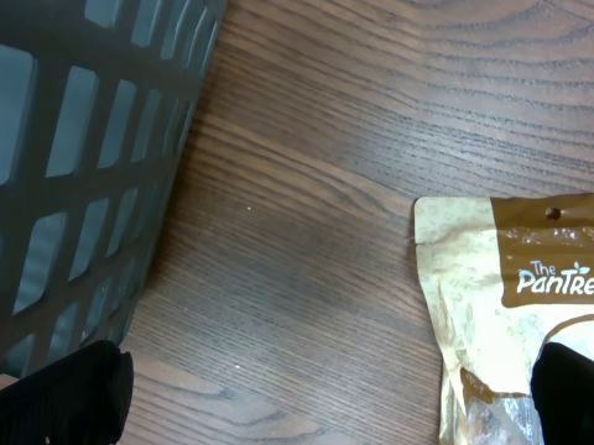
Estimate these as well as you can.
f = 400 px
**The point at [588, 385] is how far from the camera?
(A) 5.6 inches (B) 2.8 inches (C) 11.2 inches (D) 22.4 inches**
B

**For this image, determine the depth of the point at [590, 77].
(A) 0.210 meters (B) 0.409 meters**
A

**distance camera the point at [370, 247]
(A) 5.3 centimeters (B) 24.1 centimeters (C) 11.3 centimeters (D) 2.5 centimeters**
B

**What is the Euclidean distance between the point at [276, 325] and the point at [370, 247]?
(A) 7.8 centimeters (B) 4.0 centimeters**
A

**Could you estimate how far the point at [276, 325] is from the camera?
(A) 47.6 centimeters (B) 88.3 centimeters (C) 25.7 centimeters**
C

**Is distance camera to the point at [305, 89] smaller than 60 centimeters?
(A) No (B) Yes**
B

